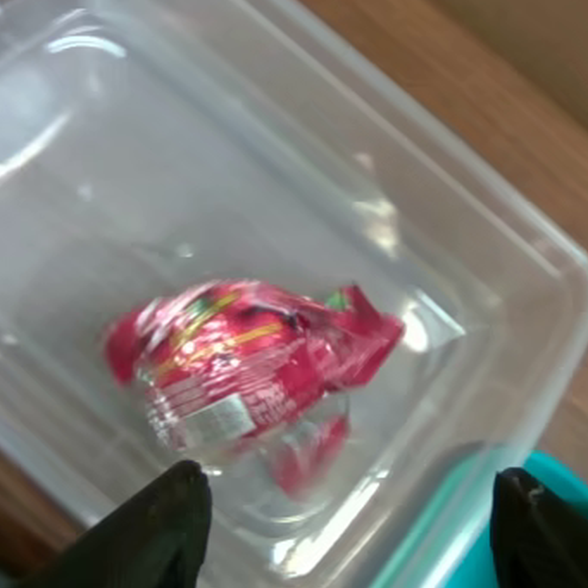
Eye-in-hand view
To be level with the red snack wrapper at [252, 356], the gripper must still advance 14 cm.
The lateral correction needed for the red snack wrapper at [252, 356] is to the left.
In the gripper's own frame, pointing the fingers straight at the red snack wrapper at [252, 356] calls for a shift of 5 cm left and 6 cm down.
